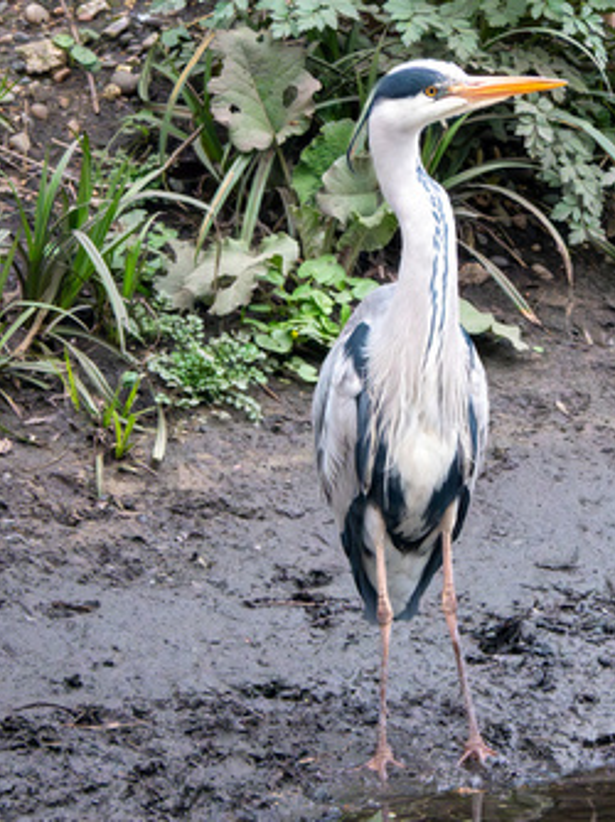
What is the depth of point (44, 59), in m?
14.984
